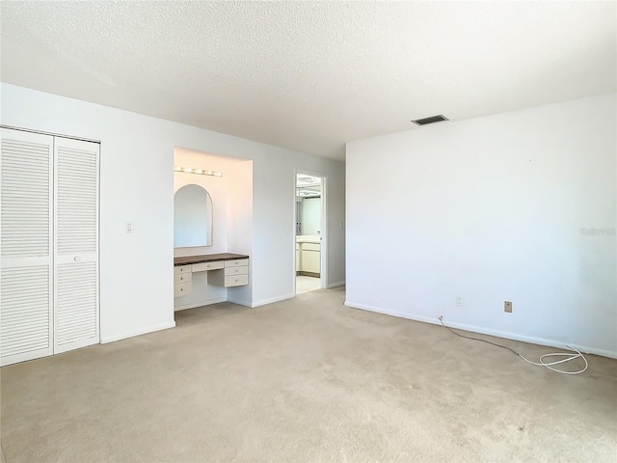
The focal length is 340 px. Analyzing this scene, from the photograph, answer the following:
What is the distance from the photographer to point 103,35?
2053 millimetres

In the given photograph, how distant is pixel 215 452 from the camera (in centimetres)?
173

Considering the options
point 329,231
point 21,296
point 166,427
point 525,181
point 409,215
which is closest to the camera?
point 166,427

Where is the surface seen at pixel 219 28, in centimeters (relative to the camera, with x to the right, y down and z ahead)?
(-53, -120, 199)

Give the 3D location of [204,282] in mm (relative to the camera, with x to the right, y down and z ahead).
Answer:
(-1523, 744, 4941)

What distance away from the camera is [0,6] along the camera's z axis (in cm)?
180

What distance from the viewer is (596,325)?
3.09 meters

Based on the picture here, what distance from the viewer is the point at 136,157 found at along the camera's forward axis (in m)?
3.55

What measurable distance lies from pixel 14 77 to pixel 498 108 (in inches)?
169

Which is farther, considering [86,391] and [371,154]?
[371,154]

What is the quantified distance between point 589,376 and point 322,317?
2.59 m

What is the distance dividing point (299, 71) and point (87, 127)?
7.16ft

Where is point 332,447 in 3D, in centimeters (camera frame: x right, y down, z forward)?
(12, 113, 177)

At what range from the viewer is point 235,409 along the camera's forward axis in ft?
6.98

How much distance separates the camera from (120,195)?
3432 mm

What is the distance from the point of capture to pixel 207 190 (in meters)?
5.00

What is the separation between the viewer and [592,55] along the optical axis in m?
2.32

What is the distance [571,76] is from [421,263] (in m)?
2.30

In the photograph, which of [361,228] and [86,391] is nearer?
[86,391]

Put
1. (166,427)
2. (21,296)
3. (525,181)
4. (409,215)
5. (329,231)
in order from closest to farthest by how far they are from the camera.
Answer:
(166,427) → (21,296) → (525,181) → (409,215) → (329,231)

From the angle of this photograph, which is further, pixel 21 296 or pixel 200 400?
pixel 21 296

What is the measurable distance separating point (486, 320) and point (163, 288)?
359 cm

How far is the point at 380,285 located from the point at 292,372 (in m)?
2.19
